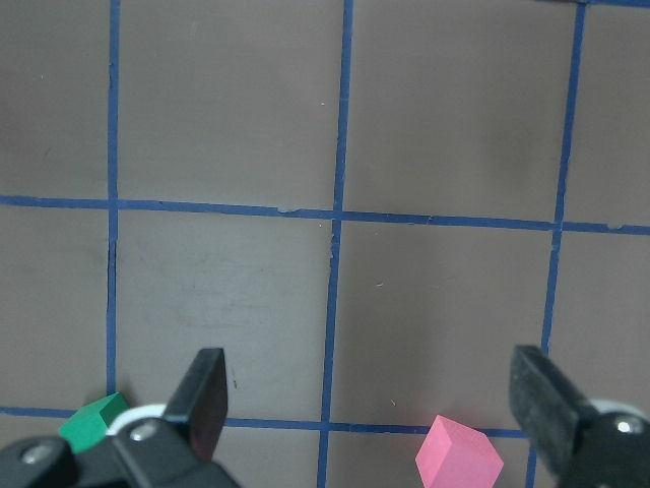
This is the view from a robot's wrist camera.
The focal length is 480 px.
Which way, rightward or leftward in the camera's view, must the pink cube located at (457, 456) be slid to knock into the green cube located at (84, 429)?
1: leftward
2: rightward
1

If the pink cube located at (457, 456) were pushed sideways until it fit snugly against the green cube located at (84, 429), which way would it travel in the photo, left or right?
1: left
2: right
1

